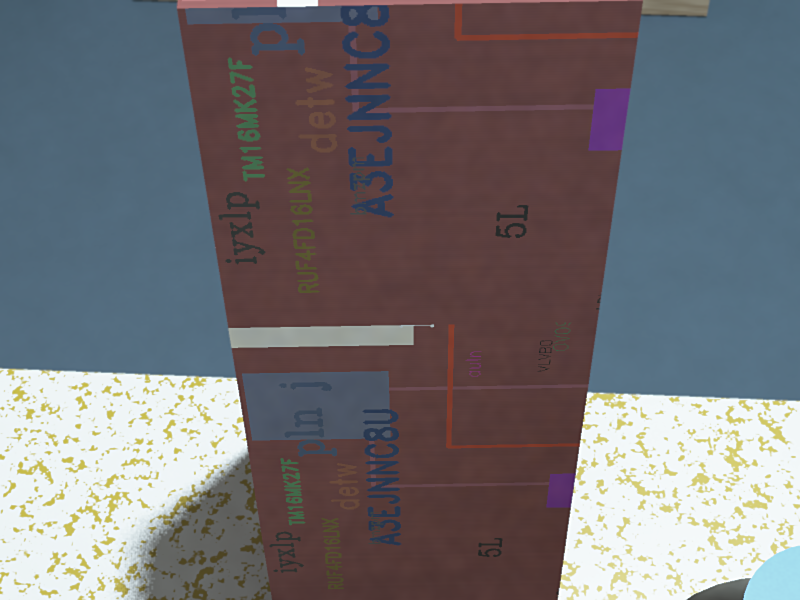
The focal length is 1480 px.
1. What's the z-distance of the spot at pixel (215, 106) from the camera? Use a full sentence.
Along the camera's viewing axis, the spot at pixel (215, 106) is 0.2 metres out.
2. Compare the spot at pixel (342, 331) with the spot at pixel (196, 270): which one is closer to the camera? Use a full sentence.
Checking the spot at pixel (342, 331) against the spot at pixel (196, 270), the one with less depth is the spot at pixel (342, 331).
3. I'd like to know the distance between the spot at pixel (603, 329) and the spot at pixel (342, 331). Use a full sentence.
distance from the spot at pixel (603, 329) to the spot at pixel (342, 331) is roughly 1.4 metres
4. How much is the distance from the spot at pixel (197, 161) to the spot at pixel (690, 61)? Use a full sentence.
A string stretched from the spot at pixel (197, 161) to the spot at pixel (690, 61) would measure 0.7 metres.
